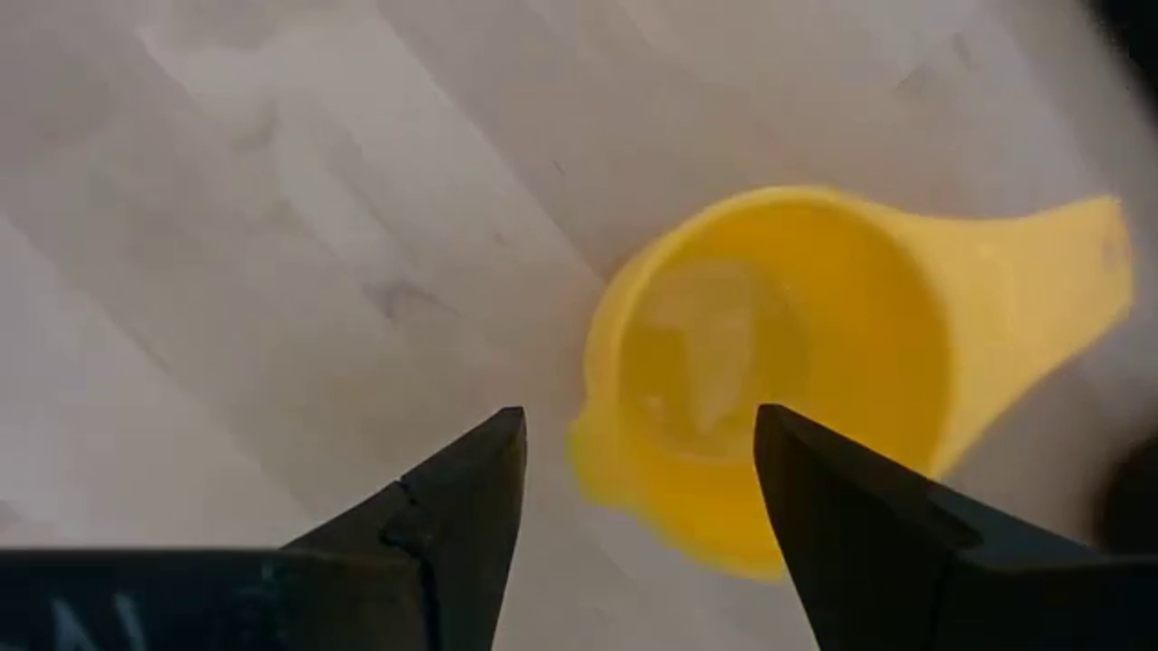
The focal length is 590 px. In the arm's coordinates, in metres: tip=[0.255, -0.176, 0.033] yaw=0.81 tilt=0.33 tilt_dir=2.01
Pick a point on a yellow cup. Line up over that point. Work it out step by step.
Yellow cup: at (842, 308)
Going straight down, the gripper lands at: (603, 393)
Gap right in the image ≈ 0.062 m
Gap up in the image ≈ 0.022 m
Image right, in the arm's axes = (cos(yaw), sin(yaw)) = (cos(0.81), sin(0.81)) = (0.689, 0.724)
Image up, in the arm's axes = (-sin(yaw), cos(yaw)) = (-0.724, 0.689)
Move = gap right × image right + gap up × image up = 0.062 × (0.689, 0.724) + 0.022 × (-0.724, 0.689) = (0.027, 0.060) m
New position = tip + move = (0.255, -0.176) + (0.027, 0.060) = (0.282, -0.116) m
Length of the move = √(0.027² + 0.060²) = 0.066 m
Lined up before moving (within 0.02 m)? 0.066 ≥ 0.02, so no
